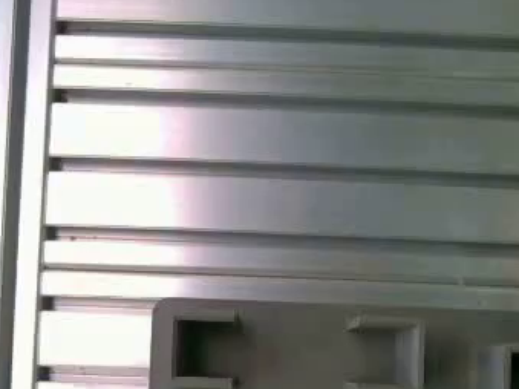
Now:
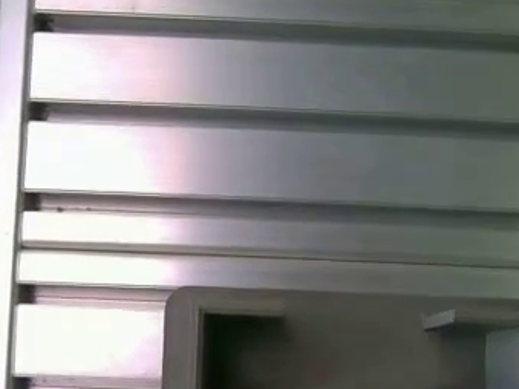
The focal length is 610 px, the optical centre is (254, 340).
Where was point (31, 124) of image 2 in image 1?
[50, 174]
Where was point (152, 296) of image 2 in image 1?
[142, 304]
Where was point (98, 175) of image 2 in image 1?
[102, 212]
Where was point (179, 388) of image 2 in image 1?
[161, 375]
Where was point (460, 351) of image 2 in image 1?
[377, 346]
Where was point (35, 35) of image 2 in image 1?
[54, 105]
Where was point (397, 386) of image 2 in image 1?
[327, 373]
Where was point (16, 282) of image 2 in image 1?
[40, 294]
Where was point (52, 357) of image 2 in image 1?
[68, 352]
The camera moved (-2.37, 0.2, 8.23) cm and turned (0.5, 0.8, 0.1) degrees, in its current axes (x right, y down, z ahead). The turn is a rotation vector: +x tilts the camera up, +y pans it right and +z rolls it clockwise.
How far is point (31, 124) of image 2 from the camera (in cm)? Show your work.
In image 1: (50, 174)
Lens distortion: small
Without the rotation = (50, 174) rotated by (-0.5, -0.8, -0.1) degrees = (41, 179)
Shift in y = 179 - 124 = 55 px
Pixels from centre = 179 - 340 = -161 px
Depth = (focal length · move down - pixels from centre · move ahead) / shift = (610 · 0.2 - (-161) · 8.23) / 55 = (122 - (-1325.03)) / 55 = 1447.03 / 55 = 26.3 cm
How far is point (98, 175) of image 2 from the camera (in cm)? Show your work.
In image 1: (102, 212)
Lens distortion: small
Without the rotation = (102, 212) rotated by (-0.5, -0.8, -0.1) degrees = (93, 217)
Shift in y = 217 - 175 = 42 px
Pixels from centre = 217 - 340 = -123 px
Depth = (focal length · move down - pixels from centre · move ahead) / shift = (610 · 0.2 - (-123) · 8.23) / 42 = (122 - (-1012.29)) / 42 = 1134.29 / 42 = 27.0 cm
